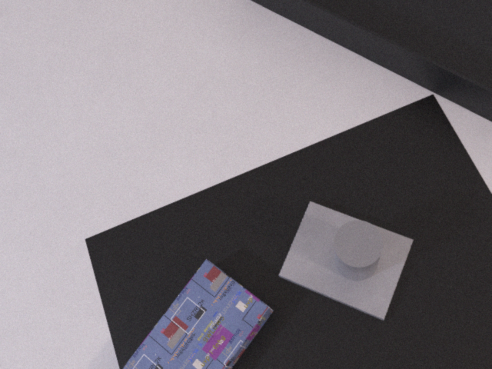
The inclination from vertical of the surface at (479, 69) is 90 deg.
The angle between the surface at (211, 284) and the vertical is 90 deg.
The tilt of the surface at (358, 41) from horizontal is 90 deg.
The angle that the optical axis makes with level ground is 68 deg.
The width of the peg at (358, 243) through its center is 35 mm.
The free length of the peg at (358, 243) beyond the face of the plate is 60 mm.
